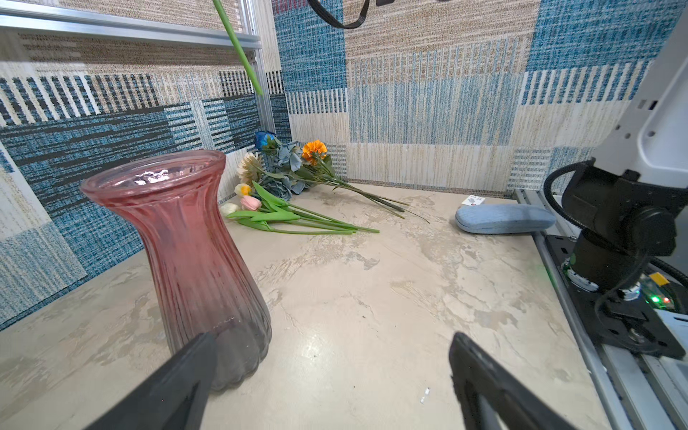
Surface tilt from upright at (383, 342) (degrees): 90
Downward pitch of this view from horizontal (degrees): 28
